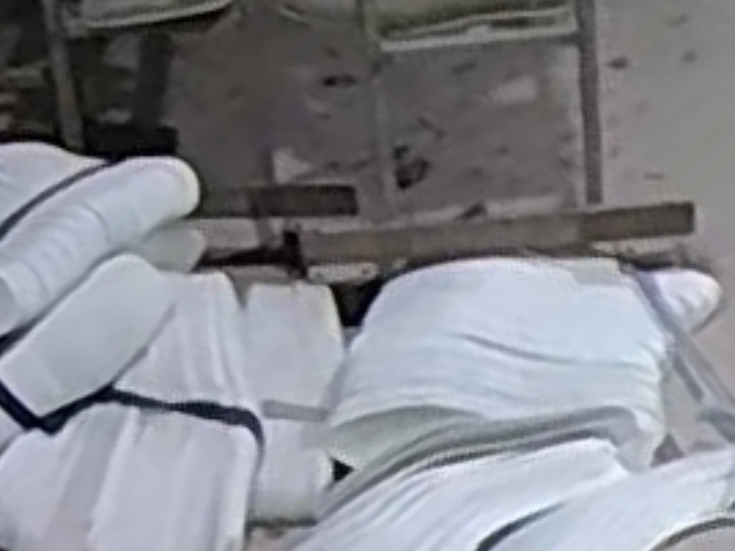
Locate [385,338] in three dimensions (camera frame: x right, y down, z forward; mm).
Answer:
(16, 58, 1661)

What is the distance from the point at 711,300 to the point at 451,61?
745 mm

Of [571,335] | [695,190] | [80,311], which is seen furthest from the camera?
[695,190]

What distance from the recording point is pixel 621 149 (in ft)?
6.868

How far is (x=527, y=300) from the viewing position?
1691mm

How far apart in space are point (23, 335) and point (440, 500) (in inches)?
14.75

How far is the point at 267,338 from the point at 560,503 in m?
0.341

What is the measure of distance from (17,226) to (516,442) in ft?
1.523

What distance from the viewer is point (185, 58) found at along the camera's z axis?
238.8cm

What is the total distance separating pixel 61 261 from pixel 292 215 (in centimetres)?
43.6

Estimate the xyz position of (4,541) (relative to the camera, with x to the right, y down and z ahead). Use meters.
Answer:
(-0.297, 0.217, 1.462)

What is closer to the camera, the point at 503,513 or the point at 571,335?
the point at 503,513

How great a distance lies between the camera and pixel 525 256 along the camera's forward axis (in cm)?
175.8

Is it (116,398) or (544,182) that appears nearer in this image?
(116,398)

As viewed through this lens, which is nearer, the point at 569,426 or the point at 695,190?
the point at 569,426

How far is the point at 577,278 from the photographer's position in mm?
1737

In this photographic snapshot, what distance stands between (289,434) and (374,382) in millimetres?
94

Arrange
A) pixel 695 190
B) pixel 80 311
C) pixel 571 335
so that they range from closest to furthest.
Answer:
pixel 80 311 < pixel 571 335 < pixel 695 190

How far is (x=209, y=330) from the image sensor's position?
4.943 feet

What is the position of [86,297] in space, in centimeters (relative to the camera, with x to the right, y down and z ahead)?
(-23.4, 1.8, 147.4)

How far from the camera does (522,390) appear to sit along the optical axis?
157.9cm

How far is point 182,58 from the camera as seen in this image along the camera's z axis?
94.09 inches

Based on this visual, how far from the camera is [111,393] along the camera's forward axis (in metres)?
1.507
